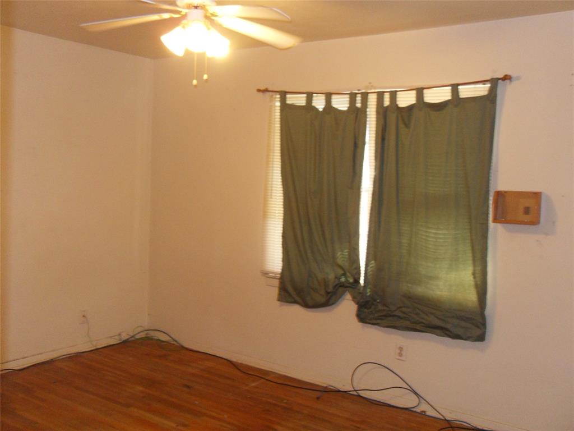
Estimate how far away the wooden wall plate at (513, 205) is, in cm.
330.6
